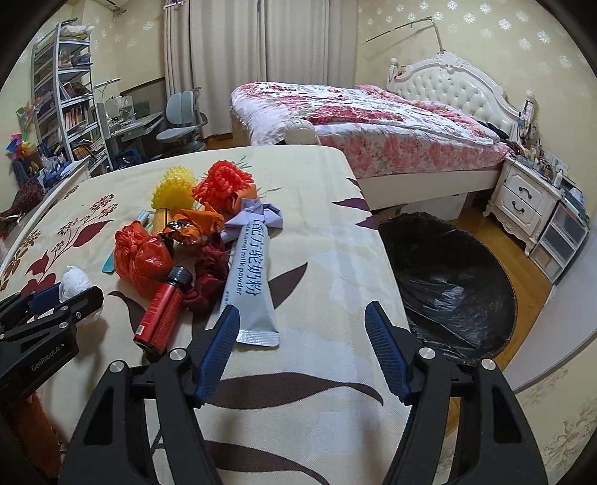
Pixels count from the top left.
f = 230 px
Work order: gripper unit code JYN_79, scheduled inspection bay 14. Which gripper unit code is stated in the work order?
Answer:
The gripper unit code stated in the work order is JYN_79.
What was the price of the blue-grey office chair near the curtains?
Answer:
Cannot tell from the photo.
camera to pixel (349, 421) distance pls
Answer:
0.109 metres.
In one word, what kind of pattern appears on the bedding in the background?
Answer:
Floral
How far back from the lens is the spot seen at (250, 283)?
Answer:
0.156 metres.
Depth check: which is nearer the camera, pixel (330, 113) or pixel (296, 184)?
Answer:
Pixel (296, 184).
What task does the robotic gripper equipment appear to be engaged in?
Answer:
Possibly clearing items into a bin.
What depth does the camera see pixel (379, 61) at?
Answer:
2.246 metres.
